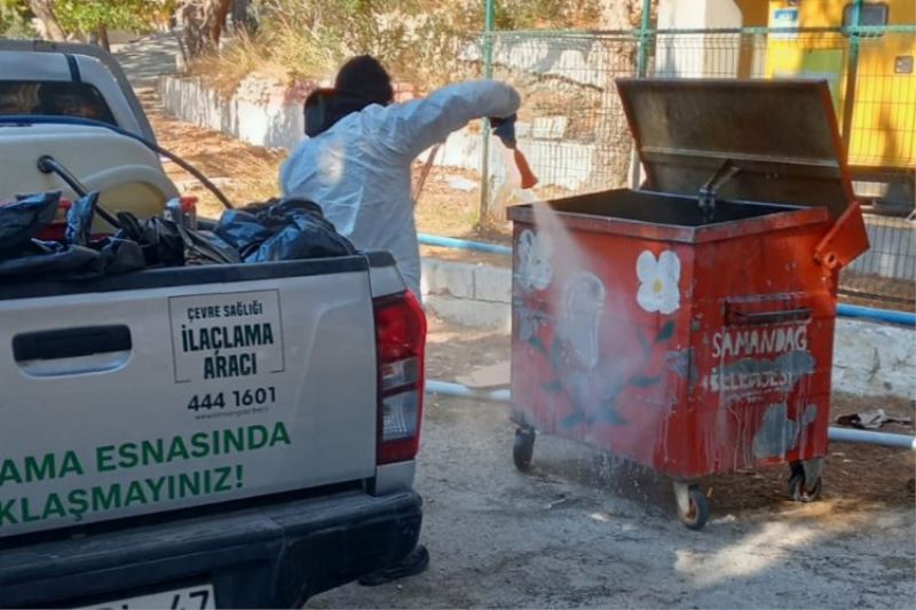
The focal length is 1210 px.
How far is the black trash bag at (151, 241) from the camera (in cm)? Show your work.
Opposite edges: (119, 235), (180, 235)
True span ≈ 16.3 cm
Span in the image = 180 − 119 = 61 px
Distance from the camera = focal length × true span ÷ span in the image = 1210 × 16.3 ÷ 61 = 323.3 cm
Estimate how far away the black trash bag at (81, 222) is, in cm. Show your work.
Opposite edges: (89, 192), (76, 245)
True span ≈ 14.0 cm
Span in the image = √((89 − 76)² + (245 − 192)²) = 55 px
Distance from the camera = focal length × true span ÷ span in the image = 1210 × 14.0 ÷ 55 = 308.0 cm
